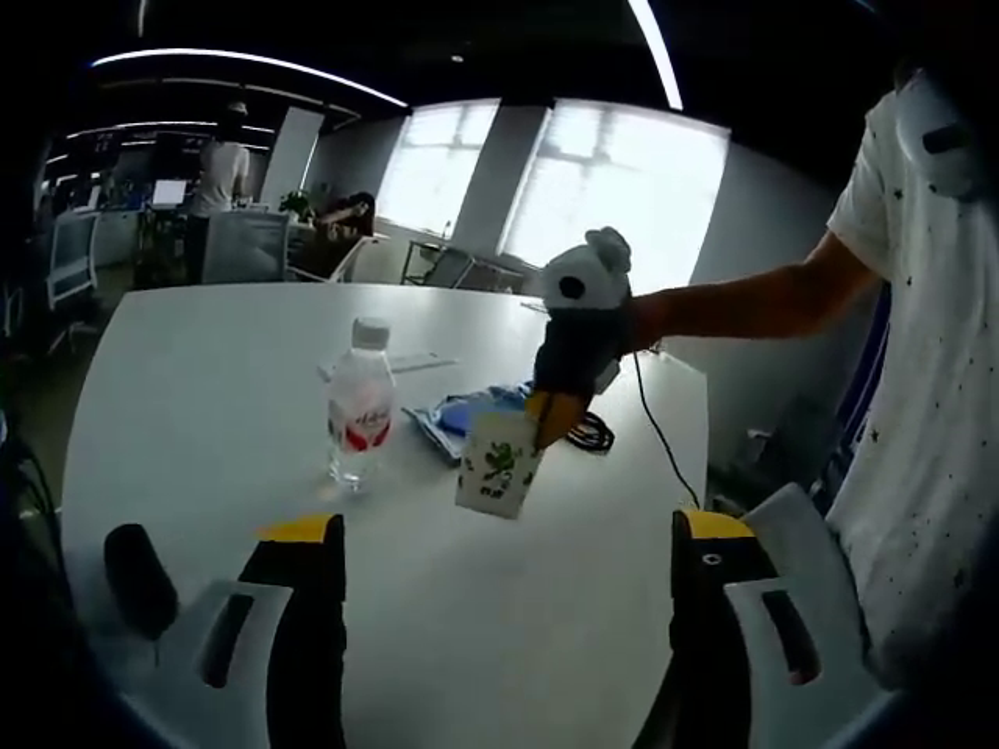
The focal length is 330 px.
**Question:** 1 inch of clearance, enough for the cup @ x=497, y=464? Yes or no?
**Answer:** no

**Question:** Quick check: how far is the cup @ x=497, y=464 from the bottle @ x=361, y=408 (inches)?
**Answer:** It's about 4.8 inches.

